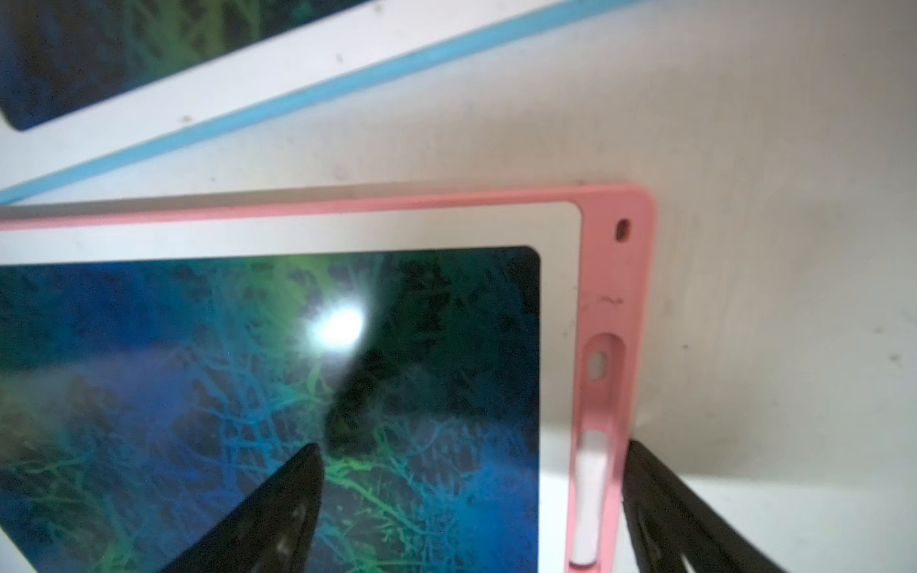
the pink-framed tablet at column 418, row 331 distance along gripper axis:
0.5 cm.
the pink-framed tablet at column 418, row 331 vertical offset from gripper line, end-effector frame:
Up: 4.1 cm.
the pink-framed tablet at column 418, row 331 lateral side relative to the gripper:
Left.
